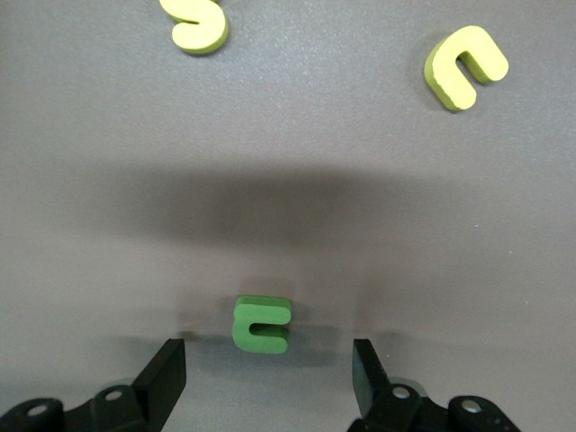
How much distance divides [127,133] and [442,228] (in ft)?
0.431

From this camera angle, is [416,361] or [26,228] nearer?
[26,228]

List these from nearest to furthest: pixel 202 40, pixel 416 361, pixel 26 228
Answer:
pixel 202 40, pixel 26 228, pixel 416 361

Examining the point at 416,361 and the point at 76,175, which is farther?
the point at 416,361

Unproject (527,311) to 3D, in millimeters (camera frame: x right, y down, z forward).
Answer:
(108, 42, 157)

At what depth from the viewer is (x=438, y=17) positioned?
4.90 inches

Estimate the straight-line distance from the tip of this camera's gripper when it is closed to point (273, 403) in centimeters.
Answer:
2.6

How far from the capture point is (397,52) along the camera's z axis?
0.127m

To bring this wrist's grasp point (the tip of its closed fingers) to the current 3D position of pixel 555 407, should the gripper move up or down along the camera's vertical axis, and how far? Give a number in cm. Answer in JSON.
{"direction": "down", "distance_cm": 3.1}

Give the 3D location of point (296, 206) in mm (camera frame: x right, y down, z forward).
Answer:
(2, -5, 141)

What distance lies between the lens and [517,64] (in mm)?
129

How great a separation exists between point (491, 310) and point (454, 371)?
35mm

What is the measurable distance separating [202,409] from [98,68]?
0.154m

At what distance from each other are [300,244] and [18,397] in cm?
14.9

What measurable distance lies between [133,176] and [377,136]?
9.6 cm

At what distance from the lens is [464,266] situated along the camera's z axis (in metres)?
0.150

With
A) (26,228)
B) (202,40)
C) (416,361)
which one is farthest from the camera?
(416,361)

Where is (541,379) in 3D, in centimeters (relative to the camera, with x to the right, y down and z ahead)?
(12.1, 7.7, 16.7)

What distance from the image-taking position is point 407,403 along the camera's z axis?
4.07 inches

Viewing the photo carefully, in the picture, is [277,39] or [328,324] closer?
[277,39]

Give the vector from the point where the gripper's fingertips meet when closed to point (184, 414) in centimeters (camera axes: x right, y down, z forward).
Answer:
(-4.1, 3.1, 0.2)

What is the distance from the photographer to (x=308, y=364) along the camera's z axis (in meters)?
0.161

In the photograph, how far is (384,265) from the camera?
0.149m

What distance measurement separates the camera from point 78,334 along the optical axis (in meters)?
0.153

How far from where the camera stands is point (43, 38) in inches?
4.83

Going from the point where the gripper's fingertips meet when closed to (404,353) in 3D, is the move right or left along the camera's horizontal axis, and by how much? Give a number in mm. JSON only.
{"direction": "right", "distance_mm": 63}

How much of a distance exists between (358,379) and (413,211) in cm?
7.1
